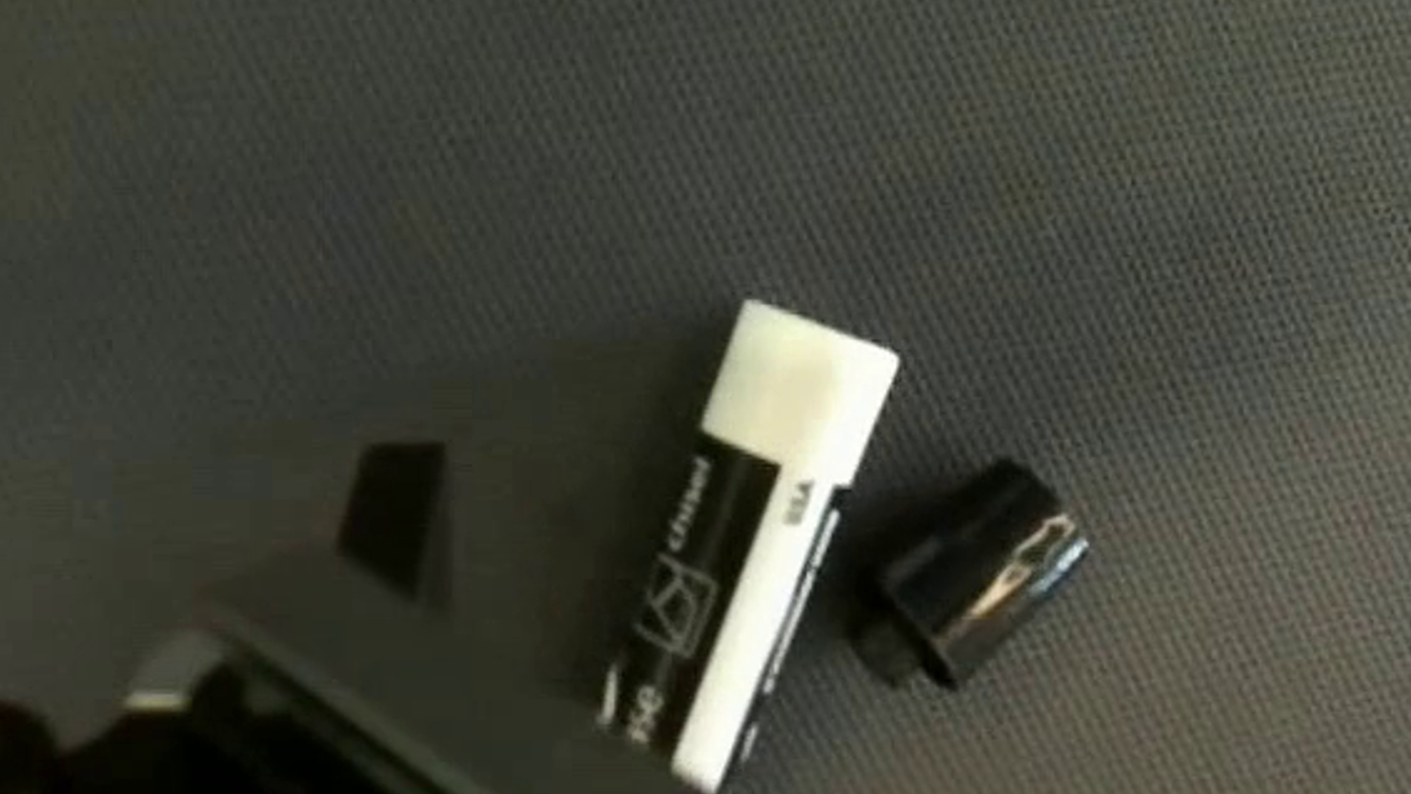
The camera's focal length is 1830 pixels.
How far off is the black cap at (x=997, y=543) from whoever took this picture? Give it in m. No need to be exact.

0.22

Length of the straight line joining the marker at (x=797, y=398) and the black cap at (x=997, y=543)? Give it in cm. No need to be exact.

3

